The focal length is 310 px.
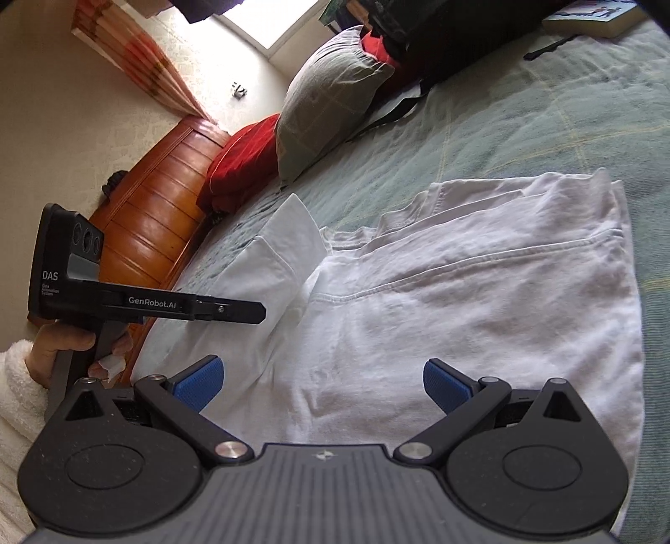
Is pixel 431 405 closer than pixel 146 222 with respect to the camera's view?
Yes

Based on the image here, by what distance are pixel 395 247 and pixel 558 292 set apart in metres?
0.17

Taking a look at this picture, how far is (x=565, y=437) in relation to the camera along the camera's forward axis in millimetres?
49

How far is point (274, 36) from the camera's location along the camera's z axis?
2023 millimetres

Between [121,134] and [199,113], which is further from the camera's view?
[199,113]

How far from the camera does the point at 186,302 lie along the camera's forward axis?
0.19m

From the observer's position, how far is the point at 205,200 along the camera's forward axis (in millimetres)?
1306

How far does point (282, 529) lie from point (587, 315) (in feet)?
0.57

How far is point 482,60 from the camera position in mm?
414

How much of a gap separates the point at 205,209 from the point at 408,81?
1121 mm

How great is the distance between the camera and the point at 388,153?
0.46 meters

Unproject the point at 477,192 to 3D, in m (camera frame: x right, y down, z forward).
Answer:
(0.133, -0.083, 0.240)

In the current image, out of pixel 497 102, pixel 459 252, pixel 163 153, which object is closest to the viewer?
pixel 459 252

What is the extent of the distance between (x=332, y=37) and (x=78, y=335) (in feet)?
8.68

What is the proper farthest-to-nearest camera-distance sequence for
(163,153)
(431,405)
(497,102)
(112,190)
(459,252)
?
(163,153), (112,190), (497,102), (459,252), (431,405)

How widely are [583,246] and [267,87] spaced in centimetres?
266.6

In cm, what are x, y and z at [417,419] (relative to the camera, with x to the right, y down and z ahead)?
(5.5, 7.8, 16.9)

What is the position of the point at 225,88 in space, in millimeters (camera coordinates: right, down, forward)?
(-729, -1466, 1875)

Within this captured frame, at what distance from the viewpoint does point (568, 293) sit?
13.8 cm

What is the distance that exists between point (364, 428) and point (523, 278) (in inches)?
5.54

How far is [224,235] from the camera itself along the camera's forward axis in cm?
109.4

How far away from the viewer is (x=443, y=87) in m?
0.47

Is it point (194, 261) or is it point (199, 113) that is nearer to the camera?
point (194, 261)
